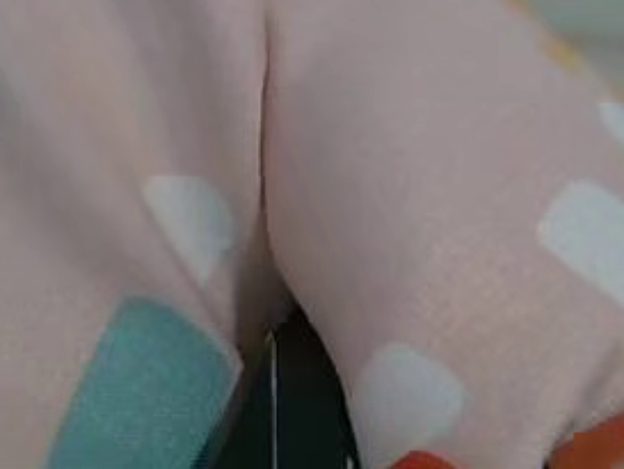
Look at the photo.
What's the camera's distance to pixel 220,447 (cm)? Answer in JSON.
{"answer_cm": 8.6}

What's the camera's distance to pixel 97,65 (cm)? Answer in JSON.
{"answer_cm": 10.1}

What's the camera's distance to pixel 35,170 (cm)? Answer in JSON.
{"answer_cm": 9.1}

What's the camera's distance to pixel 570,417 (cm)? Answer in JSON.
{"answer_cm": 7.5}

What's the camera's distance to pixel 371,444 (cm)? Answer in JSON.
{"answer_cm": 7.5}

What's the camera's distance to pixel 298,364 (cm)? Answer in JSON.
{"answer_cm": 8.8}

